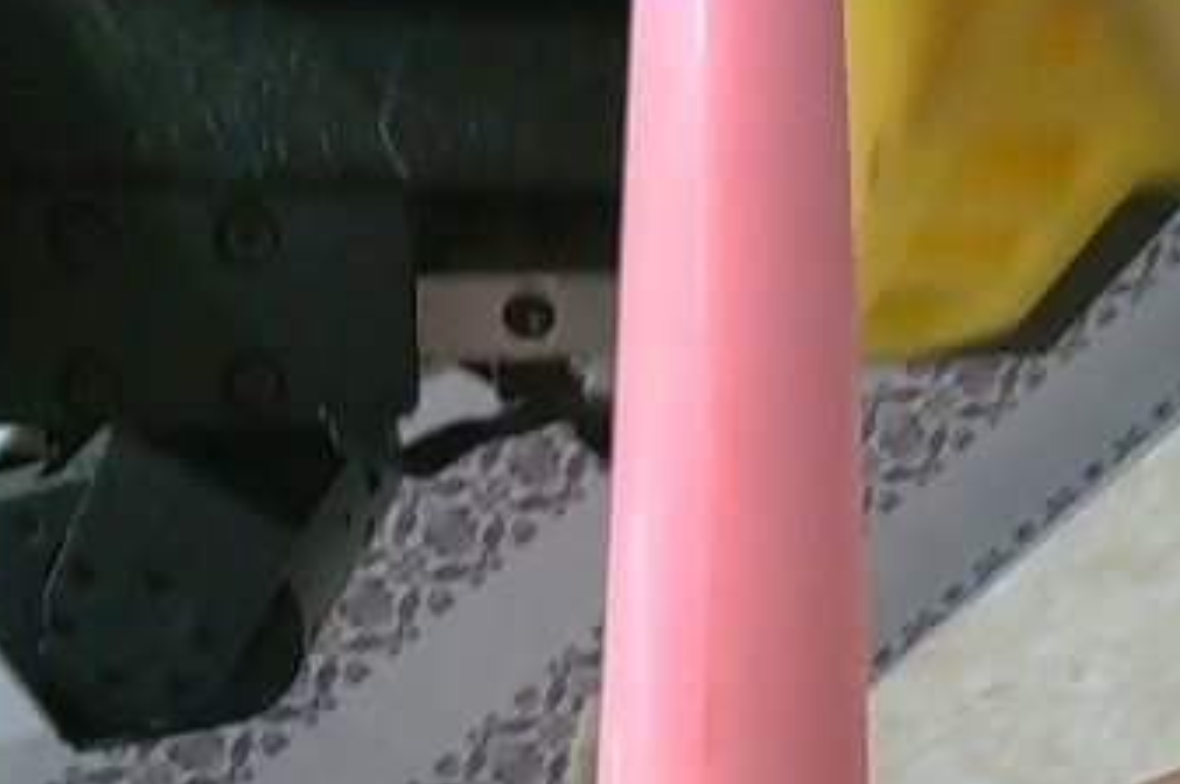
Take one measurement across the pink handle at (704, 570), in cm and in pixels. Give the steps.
Physical span: about 1.3 cm
Endpoints: (610, 566), (862, 578)
Span in the image = sqrt((862 - 610)^2 + (578 - 566)^2) = 252 px
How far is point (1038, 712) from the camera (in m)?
0.665
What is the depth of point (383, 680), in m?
0.763
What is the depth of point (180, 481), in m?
0.230
